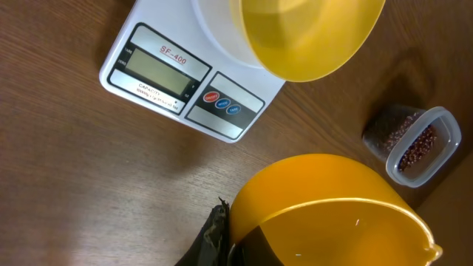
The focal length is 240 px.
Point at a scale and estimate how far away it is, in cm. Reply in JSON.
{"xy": [181, 66], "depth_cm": 20.2}
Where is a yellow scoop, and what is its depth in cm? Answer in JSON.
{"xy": [304, 34], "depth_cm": 20.9}
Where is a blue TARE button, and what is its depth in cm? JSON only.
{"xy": [222, 103], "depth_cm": 23.7}
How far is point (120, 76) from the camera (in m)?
0.190
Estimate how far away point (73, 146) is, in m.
0.216
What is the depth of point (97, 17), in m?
0.179
